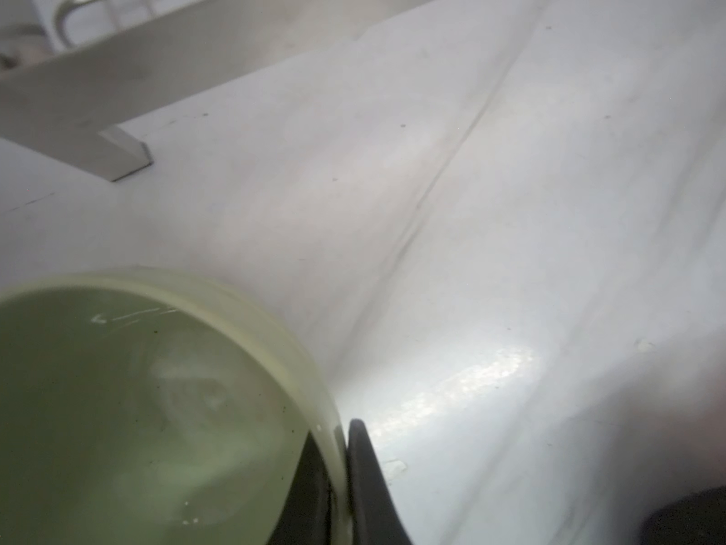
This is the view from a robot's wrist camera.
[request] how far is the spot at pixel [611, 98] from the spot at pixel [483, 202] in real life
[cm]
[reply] roughly 8.2cm
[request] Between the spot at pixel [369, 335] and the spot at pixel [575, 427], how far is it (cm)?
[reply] roughly 11.2cm
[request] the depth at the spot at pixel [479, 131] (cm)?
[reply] roughly 15.0cm
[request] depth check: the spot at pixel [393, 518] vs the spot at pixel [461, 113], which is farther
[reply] the spot at pixel [461, 113]
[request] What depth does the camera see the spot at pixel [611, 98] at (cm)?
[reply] roughly 16.0cm
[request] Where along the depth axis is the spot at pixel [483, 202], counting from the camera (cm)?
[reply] roughly 15.2cm
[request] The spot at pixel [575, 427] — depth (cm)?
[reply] roughly 16.2cm
